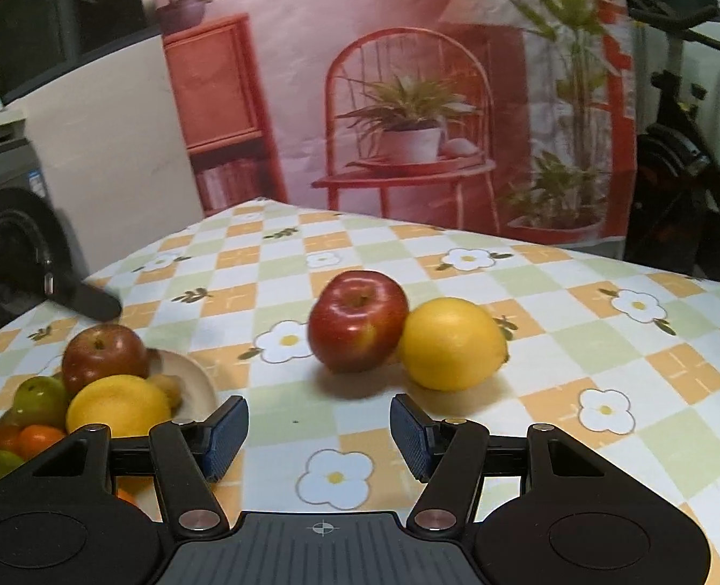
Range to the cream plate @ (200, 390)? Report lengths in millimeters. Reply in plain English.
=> The camera is separated from the cream plate @ (200, 390) by 231 millimeters.
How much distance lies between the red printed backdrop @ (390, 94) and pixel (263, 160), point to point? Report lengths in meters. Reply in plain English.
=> Going straight from the red printed backdrop @ (390, 94) to pixel (263, 160) covers 0.325 meters.
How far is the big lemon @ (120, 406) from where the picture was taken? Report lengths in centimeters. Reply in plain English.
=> The big lemon @ (120, 406) lies at roughly 16.6 centimeters from the camera.
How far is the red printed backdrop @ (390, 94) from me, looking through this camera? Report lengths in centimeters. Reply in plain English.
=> The distance from the camera to the red printed backdrop @ (390, 94) is 82.4 centimeters.
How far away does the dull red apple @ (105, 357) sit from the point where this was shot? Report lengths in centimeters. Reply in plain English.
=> The dull red apple @ (105, 357) is at a depth of 21.1 centimeters.
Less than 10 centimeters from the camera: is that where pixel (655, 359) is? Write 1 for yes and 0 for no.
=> 0
